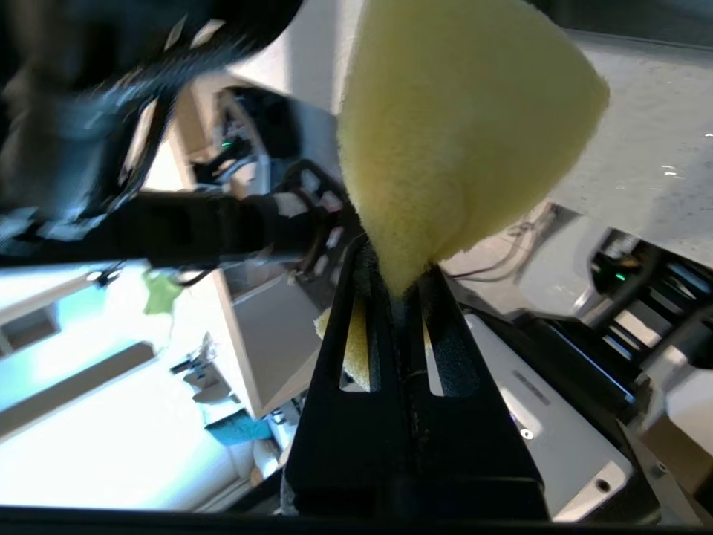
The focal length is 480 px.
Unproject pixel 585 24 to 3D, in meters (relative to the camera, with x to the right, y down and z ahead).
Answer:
(0.125, -0.133, 0.263)

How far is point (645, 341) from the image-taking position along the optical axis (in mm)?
876

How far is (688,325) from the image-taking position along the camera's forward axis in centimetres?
87.3

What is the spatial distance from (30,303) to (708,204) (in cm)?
359.8

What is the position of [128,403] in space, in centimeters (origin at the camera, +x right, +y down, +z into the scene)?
(-173.8, 103.1, 355.8)

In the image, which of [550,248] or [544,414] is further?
[550,248]

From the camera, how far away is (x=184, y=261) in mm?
469

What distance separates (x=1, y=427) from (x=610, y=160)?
13.425 ft

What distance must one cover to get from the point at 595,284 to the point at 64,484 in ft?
12.870

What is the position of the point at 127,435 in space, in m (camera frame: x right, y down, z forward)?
(-1.777, 1.304, 3.621)

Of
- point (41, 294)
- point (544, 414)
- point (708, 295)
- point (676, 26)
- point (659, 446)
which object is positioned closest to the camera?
point (676, 26)

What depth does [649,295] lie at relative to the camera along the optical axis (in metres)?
0.943

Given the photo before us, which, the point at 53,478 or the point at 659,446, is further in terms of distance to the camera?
the point at 53,478

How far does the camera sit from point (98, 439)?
11.481 feet

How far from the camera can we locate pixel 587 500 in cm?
40.4

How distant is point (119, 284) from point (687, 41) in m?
1.761

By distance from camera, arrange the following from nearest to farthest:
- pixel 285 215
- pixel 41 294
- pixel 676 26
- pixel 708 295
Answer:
pixel 676 26 < pixel 285 215 < pixel 708 295 < pixel 41 294

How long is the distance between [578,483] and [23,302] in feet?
11.390

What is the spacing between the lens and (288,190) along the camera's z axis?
0.610 m

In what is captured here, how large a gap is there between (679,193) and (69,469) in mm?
4220

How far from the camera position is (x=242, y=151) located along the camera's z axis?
7.898 ft

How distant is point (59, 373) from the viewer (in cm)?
343.7

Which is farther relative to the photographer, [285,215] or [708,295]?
[708,295]
